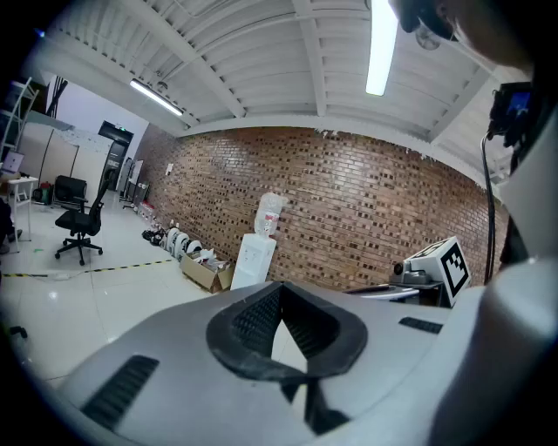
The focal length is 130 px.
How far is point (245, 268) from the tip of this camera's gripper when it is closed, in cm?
137.3

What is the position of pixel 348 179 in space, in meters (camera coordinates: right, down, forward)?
(0.809, -0.450, 1.427)

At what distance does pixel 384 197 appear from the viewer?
4.190 ft

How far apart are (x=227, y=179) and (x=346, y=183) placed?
171.5cm

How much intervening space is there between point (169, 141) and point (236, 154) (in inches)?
116.86

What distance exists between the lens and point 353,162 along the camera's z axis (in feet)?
4.67

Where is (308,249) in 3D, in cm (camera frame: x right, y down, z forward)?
(32.9, 38.4, 149.2)

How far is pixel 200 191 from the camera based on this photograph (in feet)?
7.00

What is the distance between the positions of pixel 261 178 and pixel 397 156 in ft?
6.00

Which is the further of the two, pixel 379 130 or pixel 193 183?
pixel 193 183

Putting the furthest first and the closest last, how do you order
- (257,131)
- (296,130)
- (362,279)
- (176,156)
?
(176,156) > (257,131) > (296,130) > (362,279)

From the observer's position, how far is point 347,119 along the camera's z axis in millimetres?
1497

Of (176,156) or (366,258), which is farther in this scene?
(176,156)

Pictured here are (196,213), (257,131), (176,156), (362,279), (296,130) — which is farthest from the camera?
(176,156)

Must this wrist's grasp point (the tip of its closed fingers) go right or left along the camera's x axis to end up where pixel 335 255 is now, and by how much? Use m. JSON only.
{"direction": "right", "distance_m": 0.616}

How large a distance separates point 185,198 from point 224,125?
1622 millimetres

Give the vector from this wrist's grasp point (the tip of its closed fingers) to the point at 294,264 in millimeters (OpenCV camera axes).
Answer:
(162, 520, 1410)

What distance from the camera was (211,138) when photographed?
2.23m

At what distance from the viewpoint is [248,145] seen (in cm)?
190.8

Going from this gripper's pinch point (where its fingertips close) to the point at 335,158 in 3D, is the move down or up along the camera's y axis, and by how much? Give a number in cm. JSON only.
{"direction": "up", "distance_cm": 77.8}

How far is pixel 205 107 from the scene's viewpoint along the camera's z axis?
2071mm

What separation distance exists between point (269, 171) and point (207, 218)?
4.194ft

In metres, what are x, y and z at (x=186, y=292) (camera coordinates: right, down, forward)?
(-1.076, 0.868, 1.195)

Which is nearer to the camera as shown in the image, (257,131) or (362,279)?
(362,279)

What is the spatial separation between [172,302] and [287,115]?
112.39 inches

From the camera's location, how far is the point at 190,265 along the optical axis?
140.3cm

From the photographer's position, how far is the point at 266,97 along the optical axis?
5.489 feet
